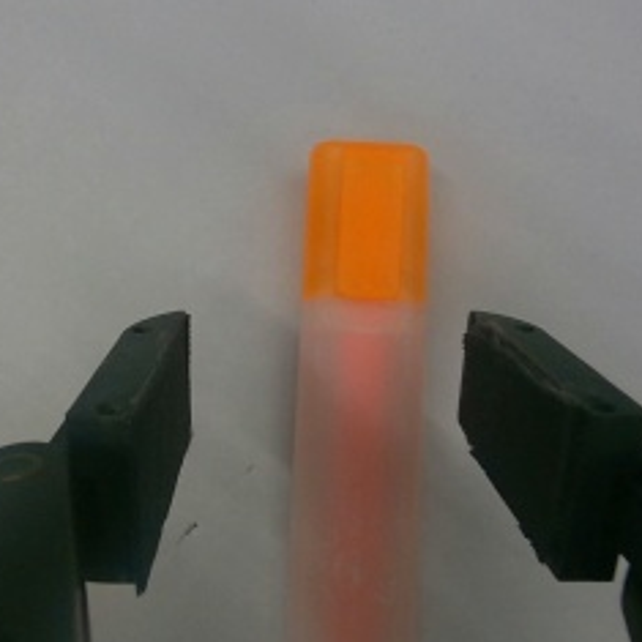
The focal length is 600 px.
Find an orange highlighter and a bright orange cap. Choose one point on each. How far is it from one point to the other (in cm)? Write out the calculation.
Orange highlighter: at (353, 588), depth ≈ 11.4 cm
Bright orange cap: at (367, 233), depth ≈ 12.5 cm
Gap in the image plane ≈ 7.0 cm
Depth gap = 12.5 - 11.4 = 1.1 cm
Total distance = √(gap in the image plane² + depth gap²) = √(7.0² + 1.1²) = 7.1 cm
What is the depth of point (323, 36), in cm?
15.1
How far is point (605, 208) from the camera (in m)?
0.138
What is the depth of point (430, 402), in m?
0.131
